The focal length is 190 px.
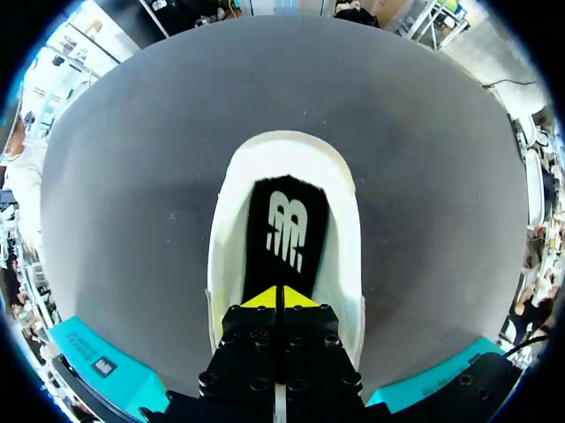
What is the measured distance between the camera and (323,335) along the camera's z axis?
0.068 m

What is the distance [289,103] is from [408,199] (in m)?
0.168

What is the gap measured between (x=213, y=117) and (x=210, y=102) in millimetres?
24

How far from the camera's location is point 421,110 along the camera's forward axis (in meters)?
0.168

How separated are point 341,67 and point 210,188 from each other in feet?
0.715

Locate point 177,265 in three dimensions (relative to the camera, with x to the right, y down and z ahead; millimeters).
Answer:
(-119, 57, 185)

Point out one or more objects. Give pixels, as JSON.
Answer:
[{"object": "black insole", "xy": [287, 221]}]

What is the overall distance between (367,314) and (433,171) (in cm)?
19.1

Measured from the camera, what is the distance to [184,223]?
183 millimetres

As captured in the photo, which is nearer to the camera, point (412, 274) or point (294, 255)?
point (294, 255)

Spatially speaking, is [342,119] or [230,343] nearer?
[230,343]

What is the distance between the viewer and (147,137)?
0.182 metres

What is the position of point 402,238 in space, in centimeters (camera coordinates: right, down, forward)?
(13.4, 2.5, 17.4)

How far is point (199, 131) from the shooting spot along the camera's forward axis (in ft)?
0.588

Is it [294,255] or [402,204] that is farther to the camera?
[402,204]

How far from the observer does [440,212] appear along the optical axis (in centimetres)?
17.0

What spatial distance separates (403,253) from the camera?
0.174 meters

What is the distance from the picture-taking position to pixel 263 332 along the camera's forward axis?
0.071m
